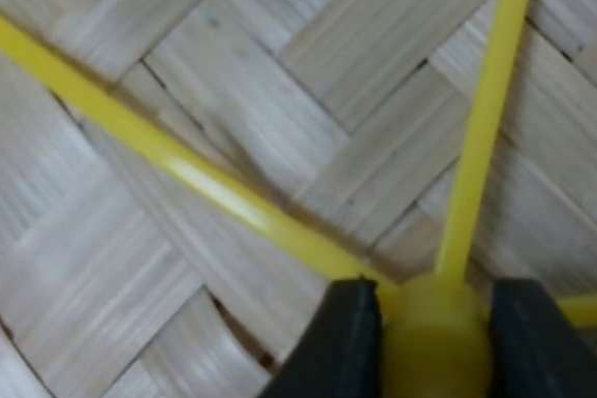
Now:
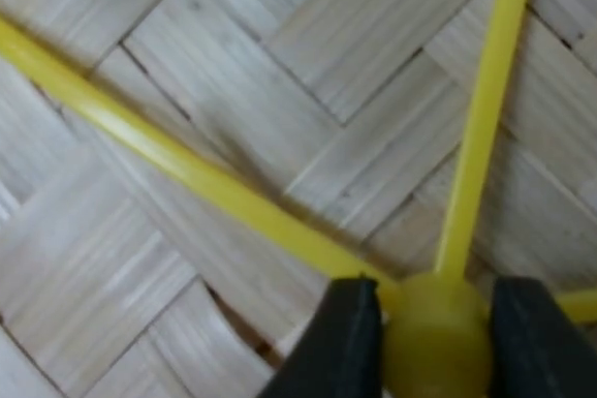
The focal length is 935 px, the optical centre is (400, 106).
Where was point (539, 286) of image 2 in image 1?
on the gripper
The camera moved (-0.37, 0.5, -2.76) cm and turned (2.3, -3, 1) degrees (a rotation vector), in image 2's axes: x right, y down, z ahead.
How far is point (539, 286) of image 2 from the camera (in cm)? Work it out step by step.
Match in image 1: it moves with the camera, so can't triangulate
Estimated depth ≈ 11.2 cm
